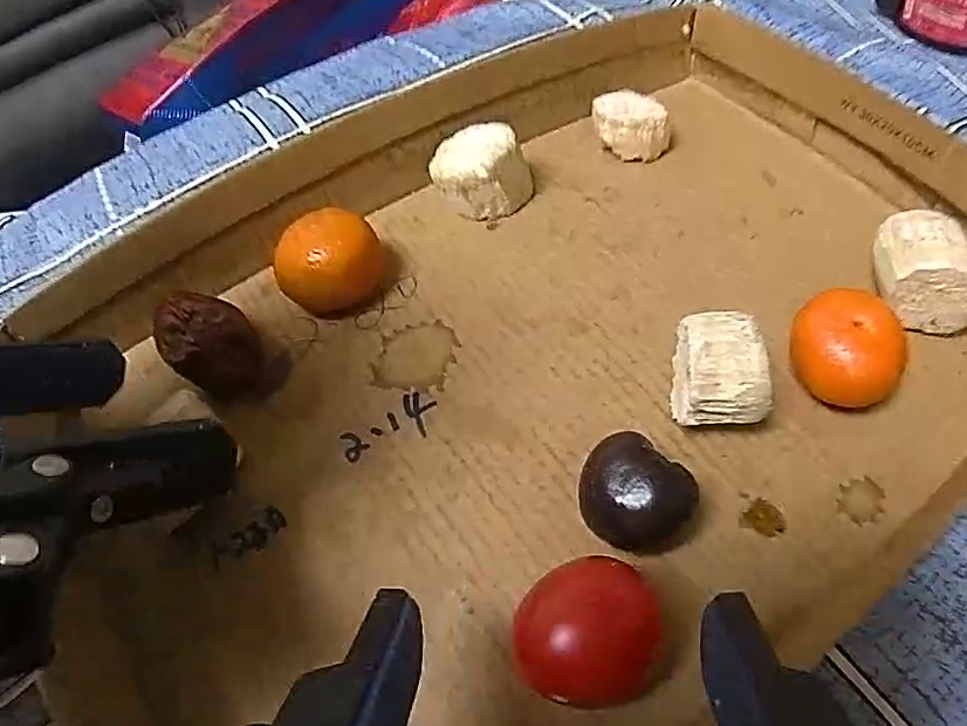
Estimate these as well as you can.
Which side edge of the image, right or left, would the dark chestnut reach first if pushed sideways along the shortest route out? Answer in JSON.
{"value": "right"}

From the camera's view, a person staring at the dark chestnut hears 'look at the red date'. Which way do they turn, left or right? Answer in JSON.
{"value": "left"}

From the camera's viewpoint, would 'go right of the red jar' be a good hint for finding the red tomato at (589, 632)? Answer in JSON.
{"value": "no"}

If this photo were flipped top-to-bottom, would the red date be to the right or left of the red jar? Answer in JSON.
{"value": "left"}

